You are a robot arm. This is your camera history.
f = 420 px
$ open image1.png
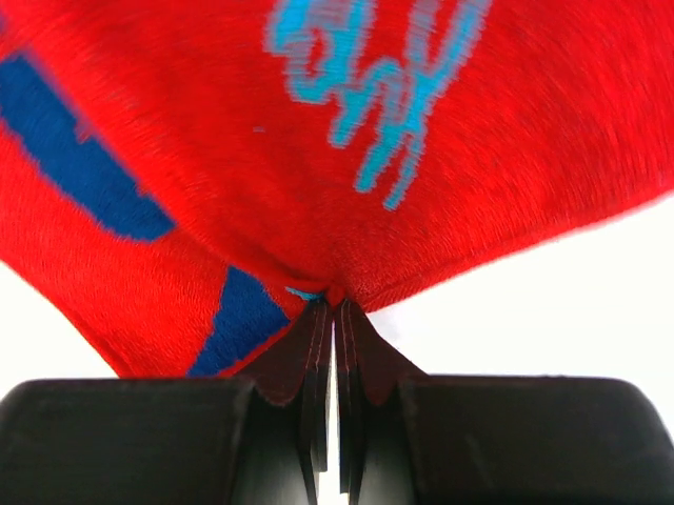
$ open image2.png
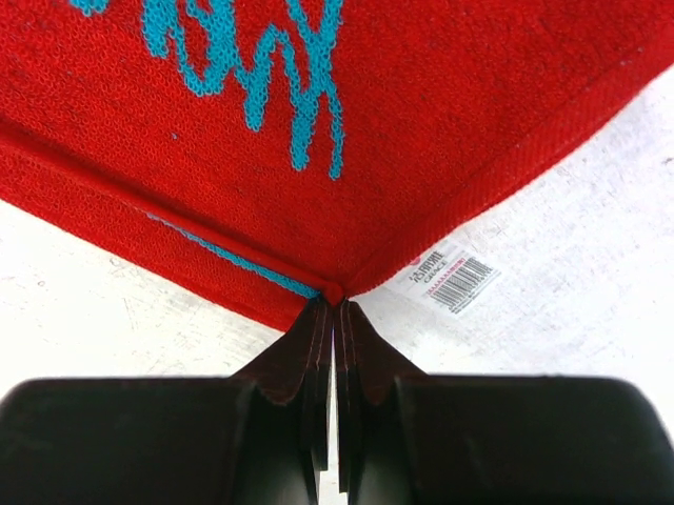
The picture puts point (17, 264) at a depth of 13cm.
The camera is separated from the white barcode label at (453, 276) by 16cm.
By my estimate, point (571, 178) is 13cm from the camera.
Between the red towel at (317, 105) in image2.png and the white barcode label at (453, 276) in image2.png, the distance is 8cm.
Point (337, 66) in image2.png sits 10cm from the camera.
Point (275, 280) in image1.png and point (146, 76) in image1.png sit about 7cm from each other.
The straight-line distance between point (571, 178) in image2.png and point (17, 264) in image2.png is 18cm.
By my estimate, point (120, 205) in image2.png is 12cm from the camera.
